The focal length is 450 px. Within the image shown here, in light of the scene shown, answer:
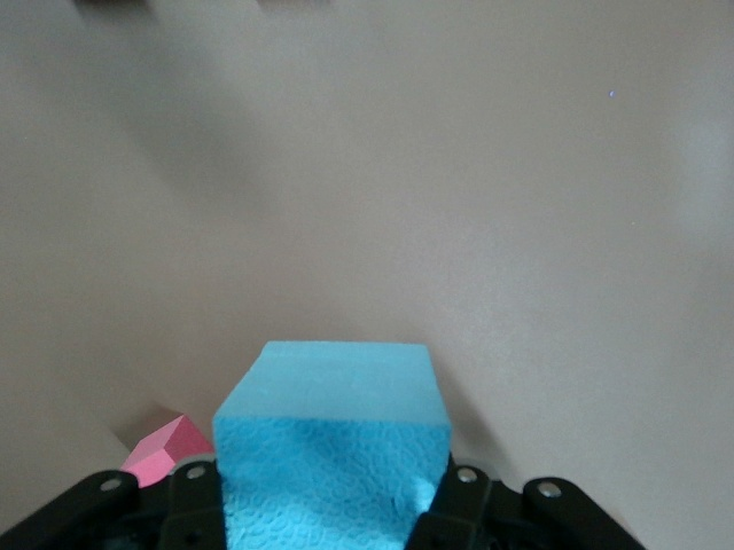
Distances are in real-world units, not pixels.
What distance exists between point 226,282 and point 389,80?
244 millimetres

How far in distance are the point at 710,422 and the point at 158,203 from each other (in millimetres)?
655

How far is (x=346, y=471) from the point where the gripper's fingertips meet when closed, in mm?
62

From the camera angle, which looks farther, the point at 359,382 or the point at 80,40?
the point at 80,40

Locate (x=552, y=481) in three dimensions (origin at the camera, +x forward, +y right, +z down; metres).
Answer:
(0.110, 0.045, 0.051)

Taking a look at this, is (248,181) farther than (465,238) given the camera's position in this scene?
No

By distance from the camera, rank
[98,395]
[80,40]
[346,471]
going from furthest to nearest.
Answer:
[98,395] → [80,40] → [346,471]

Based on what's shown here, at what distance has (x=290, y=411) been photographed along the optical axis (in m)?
0.11

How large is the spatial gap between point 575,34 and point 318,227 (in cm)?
29.3

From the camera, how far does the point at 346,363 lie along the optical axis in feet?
0.45

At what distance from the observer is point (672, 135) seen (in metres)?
0.43

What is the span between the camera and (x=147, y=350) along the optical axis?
44.8cm

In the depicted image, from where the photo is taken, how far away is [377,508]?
105mm

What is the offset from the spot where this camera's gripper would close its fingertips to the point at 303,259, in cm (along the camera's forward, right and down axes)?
(27.1, -5.5, -8.2)

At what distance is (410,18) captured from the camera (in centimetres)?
38.6

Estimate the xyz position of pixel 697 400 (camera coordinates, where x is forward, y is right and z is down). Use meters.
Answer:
(0.513, 0.381, 0.141)

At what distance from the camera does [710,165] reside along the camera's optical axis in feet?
1.44

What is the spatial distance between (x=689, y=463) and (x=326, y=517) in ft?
2.00

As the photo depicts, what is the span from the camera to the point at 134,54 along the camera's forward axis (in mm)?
378

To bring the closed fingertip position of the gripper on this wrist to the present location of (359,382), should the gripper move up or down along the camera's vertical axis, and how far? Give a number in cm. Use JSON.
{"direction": "up", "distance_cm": 3.3}

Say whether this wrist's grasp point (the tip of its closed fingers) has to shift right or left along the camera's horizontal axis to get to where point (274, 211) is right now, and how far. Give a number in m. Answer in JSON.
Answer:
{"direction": "left", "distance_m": 0.081}

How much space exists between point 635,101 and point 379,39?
250 mm

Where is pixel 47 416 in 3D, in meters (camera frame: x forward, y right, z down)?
(0.460, -0.337, 0.143)

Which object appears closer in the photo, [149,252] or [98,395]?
[149,252]

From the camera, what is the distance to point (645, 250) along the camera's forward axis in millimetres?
459

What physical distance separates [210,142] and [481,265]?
284mm

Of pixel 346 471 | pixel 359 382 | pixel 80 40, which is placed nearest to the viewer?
pixel 346 471
